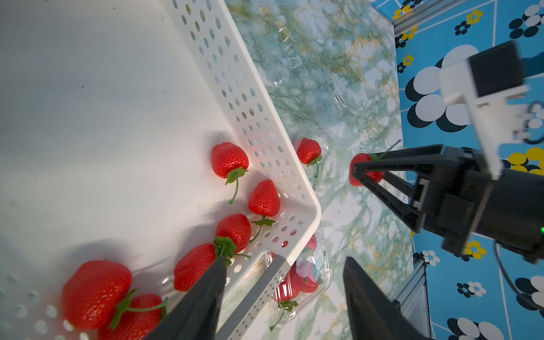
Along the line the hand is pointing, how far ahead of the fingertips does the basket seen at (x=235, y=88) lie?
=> 0.150m
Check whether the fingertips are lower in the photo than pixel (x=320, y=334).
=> no
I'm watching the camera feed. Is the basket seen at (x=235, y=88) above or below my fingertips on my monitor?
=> above
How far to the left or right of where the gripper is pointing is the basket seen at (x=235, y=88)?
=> left by 0.048m
